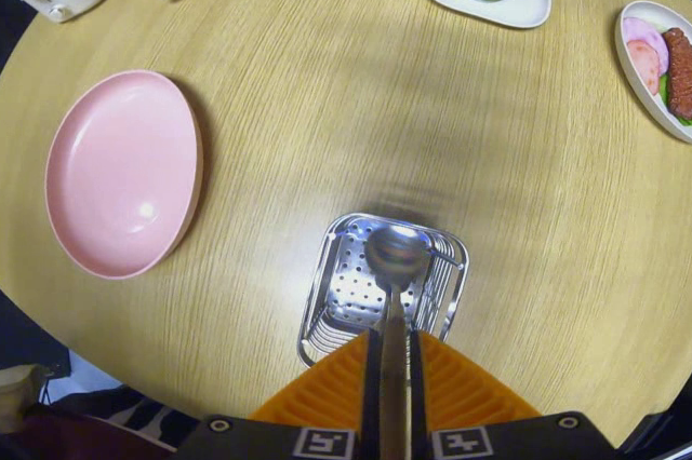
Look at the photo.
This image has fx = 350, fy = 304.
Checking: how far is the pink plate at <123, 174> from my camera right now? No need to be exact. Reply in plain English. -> Its depth is about 265 millimetres.
